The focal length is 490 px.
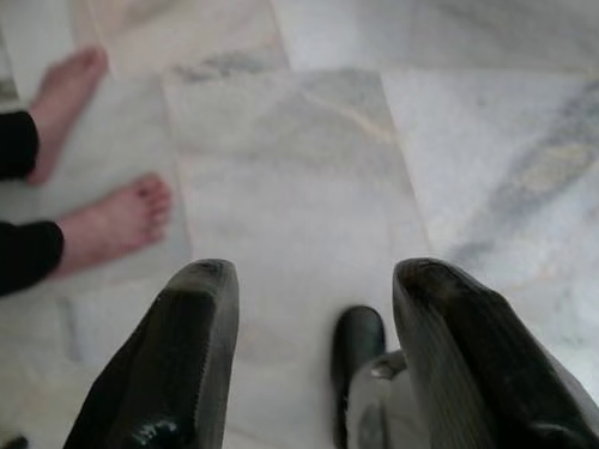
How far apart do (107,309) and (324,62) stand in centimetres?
51.1

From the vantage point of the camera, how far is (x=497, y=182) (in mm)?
700

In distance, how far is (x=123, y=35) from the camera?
0.823m

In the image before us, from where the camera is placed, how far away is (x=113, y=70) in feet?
2.657

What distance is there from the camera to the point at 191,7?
0.821 meters

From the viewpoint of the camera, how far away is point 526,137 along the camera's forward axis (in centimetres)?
71.7

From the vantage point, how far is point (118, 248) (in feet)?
2.335

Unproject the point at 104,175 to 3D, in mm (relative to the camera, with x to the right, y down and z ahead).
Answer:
(-313, -79, 763)

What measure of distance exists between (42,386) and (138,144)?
43.0 centimetres

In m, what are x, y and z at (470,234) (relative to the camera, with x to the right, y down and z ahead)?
(0.235, 0.013, 0.682)

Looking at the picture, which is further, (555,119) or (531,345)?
(555,119)

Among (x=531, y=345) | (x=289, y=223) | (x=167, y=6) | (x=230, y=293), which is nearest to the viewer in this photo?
(x=531, y=345)

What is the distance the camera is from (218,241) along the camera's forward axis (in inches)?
27.81

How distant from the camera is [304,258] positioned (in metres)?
0.688

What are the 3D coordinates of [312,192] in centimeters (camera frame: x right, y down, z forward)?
(1.6, -4.7, 71.2)

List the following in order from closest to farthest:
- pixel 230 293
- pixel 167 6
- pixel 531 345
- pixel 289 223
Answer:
1. pixel 531 345
2. pixel 230 293
3. pixel 289 223
4. pixel 167 6

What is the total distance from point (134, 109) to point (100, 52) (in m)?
0.133

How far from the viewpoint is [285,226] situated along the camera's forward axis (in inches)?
27.62

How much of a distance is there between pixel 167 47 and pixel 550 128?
0.612m

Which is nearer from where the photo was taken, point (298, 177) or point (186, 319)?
point (186, 319)

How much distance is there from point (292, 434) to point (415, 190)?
37.6 centimetres

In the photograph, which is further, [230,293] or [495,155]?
[495,155]

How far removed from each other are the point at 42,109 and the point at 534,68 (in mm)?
767
